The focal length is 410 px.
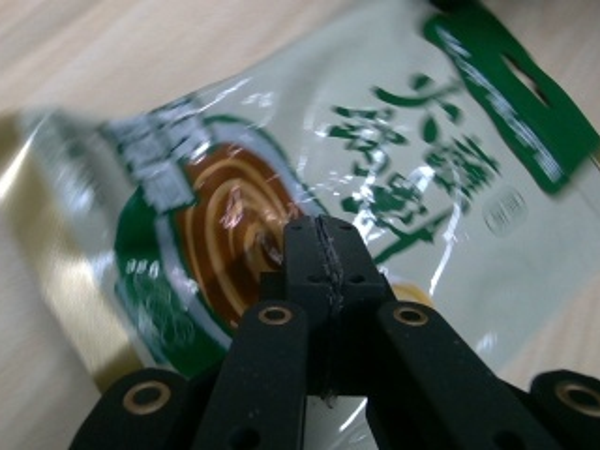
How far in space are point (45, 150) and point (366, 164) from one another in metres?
0.086

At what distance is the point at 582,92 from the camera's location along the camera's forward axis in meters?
0.164

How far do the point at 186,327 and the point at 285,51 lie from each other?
0.315 ft

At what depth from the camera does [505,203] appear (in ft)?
0.458

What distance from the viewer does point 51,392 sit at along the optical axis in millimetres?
91

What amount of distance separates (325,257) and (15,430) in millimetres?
79

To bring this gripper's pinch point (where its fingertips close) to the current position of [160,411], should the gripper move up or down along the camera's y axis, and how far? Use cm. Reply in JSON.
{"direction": "down", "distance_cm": 1.7}

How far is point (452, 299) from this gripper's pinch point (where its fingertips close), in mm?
46

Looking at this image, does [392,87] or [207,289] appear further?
[392,87]

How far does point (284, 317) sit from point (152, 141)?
0.222ft

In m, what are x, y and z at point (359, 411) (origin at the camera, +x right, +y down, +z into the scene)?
(0.013, 0.041, 0.089)

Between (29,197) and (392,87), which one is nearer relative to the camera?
(29,197)

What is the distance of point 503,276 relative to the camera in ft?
0.431

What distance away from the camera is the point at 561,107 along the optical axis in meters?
0.159

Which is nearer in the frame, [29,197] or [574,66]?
[29,197]

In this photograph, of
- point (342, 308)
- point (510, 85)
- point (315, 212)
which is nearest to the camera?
point (342, 308)

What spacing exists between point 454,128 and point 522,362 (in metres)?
0.077

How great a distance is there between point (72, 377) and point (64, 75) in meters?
0.083

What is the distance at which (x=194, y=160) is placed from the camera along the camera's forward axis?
0.112 meters

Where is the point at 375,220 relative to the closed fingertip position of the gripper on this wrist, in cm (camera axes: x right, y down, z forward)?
(1.8, -0.9, 0.9)

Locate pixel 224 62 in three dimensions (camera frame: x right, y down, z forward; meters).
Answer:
(-0.024, -0.051, 0.128)

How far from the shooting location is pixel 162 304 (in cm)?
8.2

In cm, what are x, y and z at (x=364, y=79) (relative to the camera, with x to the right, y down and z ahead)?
(2.2, -4.9, 13.9)

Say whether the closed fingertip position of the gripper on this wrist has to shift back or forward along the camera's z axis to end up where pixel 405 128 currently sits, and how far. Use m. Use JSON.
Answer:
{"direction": "forward", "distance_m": 0.022}

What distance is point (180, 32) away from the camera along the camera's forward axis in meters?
0.127

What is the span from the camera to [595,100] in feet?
0.541

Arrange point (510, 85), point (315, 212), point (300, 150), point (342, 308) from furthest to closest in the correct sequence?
point (510, 85), point (300, 150), point (315, 212), point (342, 308)
